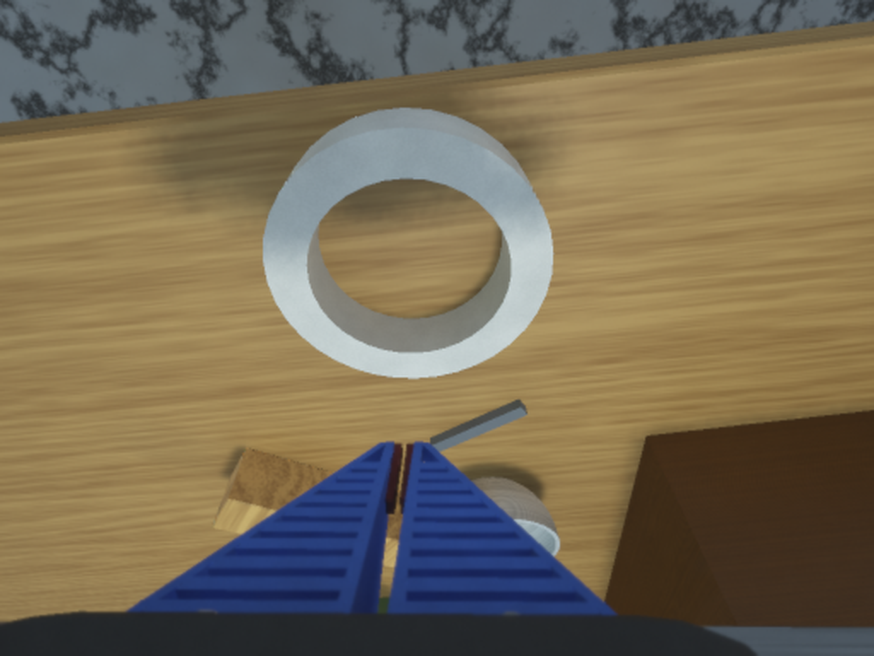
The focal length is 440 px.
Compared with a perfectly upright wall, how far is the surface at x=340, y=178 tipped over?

approx. 90 degrees

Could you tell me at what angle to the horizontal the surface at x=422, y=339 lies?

approx. 90 degrees

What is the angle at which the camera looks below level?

approx. 51 degrees

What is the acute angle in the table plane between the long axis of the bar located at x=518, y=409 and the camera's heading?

approx. 58 degrees

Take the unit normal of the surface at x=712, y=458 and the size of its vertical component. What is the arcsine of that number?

approx. 0 degrees

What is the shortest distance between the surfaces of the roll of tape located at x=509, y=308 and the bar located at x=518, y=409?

approx. 5.8 centimetres

